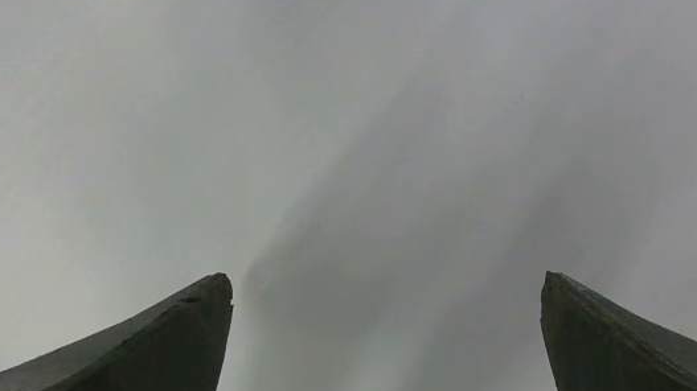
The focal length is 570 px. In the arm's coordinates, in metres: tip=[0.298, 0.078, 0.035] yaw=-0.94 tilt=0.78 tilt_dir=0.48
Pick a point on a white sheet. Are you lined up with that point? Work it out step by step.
White sheet: pixel (389, 105)
Where the gripper would land if lowered straight down: (372, 265)
Error right in the image ≈ 0.005 m
Error up in the image ≈ 0.048 m
Image right, in the arm's axes = (cos(yaw), sin(yaw)) = (cos(-0.94), sin(-0.94)) = (0.590, -0.808)
Image up, in the arm's axes = (-sin(yaw), cos(yaw)) = (0.808, 0.590)
Move = error right × image right + error up × image up = 0.005 × (0.590, -0.808) + 0.048 × (0.808, 0.590) = (0.042, 0.024) m
Target = tip + move = (0.298, 0.078) + (0.042, 0.024) = (0.340, 0.102) m
Length of the move = √(0.042² + 0.024²) = 0.048 m
Lined up (within 0.02 m)? 0.048 ≥ 0.02, so no
